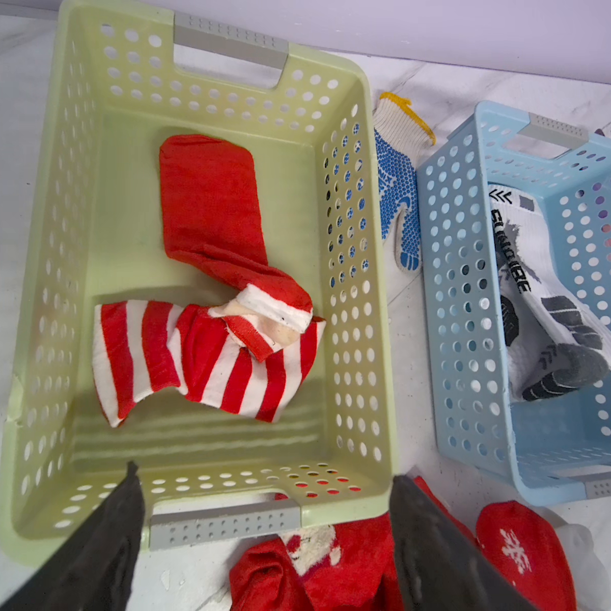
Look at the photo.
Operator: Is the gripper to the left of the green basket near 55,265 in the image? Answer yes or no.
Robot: No.
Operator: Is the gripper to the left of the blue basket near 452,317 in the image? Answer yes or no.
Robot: Yes.
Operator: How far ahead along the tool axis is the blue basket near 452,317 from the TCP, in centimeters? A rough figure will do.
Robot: 20
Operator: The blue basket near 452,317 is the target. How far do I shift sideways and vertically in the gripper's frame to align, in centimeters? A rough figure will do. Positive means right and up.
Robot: [16, -6]
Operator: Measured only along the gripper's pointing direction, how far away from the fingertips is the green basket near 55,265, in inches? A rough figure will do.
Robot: 5
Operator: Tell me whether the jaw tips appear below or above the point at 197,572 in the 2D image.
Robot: Above.
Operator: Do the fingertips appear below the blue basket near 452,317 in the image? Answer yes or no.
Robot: Yes.
